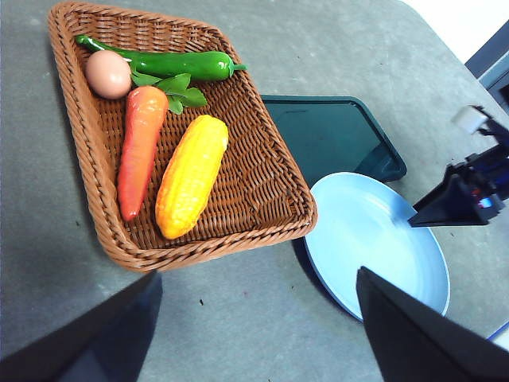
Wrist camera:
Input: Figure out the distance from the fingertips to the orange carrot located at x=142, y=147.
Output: ~24.4 cm
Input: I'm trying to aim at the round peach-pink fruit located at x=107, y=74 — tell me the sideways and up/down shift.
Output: 15.0 cm left, 5.4 cm up
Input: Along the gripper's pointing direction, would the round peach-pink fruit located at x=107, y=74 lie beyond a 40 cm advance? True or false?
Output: False
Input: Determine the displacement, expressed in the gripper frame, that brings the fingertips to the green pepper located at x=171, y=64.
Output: 10.0 cm left, 6.3 cm up, 32.1 cm forward
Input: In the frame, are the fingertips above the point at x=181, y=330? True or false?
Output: True
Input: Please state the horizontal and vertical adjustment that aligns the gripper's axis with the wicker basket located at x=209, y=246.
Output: 4.0 cm left, 6.6 cm down
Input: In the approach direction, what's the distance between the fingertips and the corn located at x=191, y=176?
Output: ~19.9 cm
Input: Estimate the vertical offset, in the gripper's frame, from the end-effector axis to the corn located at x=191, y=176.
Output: 2.8 cm down
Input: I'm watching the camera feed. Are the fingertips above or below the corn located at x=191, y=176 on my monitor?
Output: Below
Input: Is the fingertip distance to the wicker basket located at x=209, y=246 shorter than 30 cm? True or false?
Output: True
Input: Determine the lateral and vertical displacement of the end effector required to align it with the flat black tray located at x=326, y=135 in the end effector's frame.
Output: 9.6 cm right, 3.8 cm down
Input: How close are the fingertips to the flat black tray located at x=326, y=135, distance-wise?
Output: ~43.6 cm
